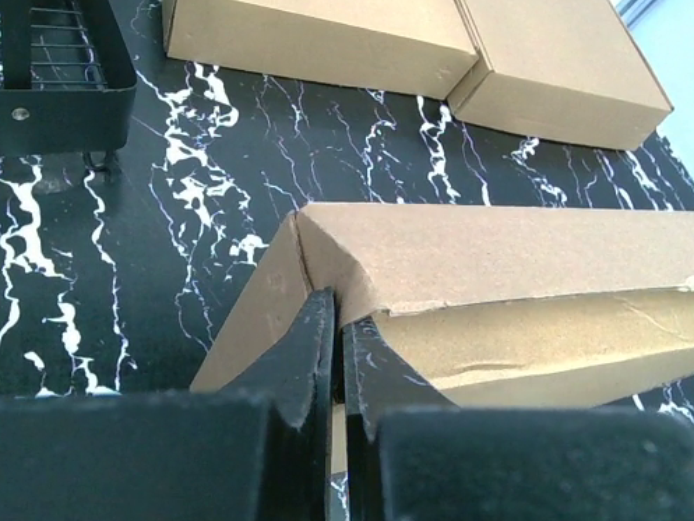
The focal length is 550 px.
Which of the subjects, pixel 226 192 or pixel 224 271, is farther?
pixel 226 192

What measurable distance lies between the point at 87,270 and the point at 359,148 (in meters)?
0.23

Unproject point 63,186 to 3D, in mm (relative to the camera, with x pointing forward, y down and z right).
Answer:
(329, -45, -173)

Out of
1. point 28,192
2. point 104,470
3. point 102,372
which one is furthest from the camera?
point 28,192

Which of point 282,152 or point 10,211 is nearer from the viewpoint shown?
point 10,211

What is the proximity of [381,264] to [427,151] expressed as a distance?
36.0cm

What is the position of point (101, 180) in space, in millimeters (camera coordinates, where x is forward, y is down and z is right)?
(341, -50, -155)

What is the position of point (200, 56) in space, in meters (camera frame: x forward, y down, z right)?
(0.414, -0.157, -0.113)

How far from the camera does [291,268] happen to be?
161 millimetres

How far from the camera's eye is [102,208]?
0.33 metres

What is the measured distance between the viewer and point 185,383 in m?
0.31

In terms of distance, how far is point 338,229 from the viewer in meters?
0.15

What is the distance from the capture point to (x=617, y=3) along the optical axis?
774 mm

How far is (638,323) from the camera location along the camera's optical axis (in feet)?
0.70

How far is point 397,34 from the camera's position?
17.22 inches

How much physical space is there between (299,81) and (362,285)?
1.194 ft

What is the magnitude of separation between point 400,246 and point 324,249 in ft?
0.07

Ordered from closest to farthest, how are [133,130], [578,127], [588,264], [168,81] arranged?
1. [588,264]
2. [133,130]
3. [168,81]
4. [578,127]

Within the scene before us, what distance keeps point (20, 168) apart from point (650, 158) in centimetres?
64.5

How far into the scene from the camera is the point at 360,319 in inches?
5.00

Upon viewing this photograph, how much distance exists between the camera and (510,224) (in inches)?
7.79

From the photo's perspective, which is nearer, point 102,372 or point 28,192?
point 102,372
